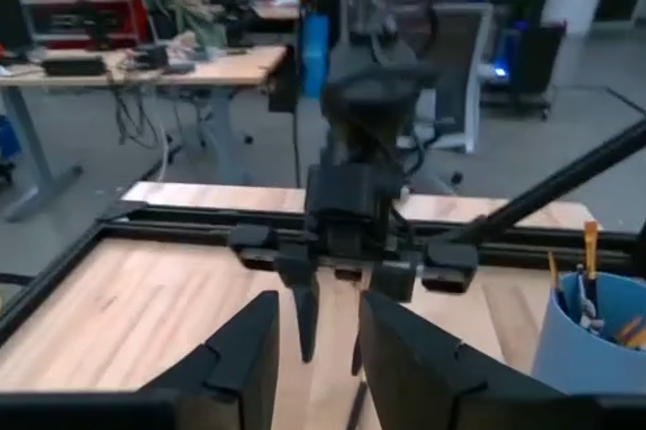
| the blue cup near (585, 365) lateral side relative to the gripper | right |
| the blue cup near (585, 365) depth along approach from fingertips (m) | 0.151 |
| Wrist-cam up/down from the gripper axis toward the blue cup near (585, 365) | down |
